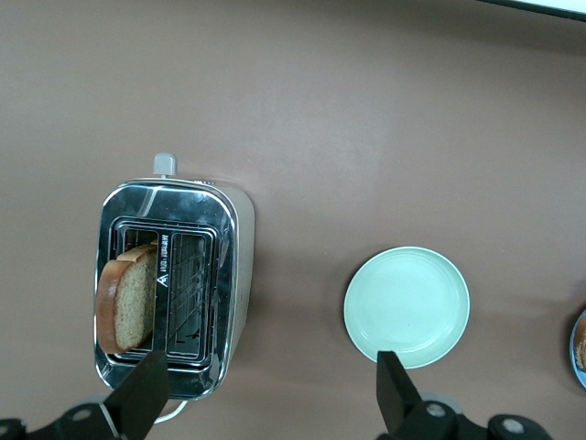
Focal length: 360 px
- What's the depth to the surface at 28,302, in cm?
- 57.4cm
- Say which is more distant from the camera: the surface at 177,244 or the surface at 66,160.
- the surface at 66,160
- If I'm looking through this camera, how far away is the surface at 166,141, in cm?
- 54.9cm
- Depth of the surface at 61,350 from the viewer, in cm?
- 58.2cm
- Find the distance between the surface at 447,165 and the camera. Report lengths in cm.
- 55.4cm
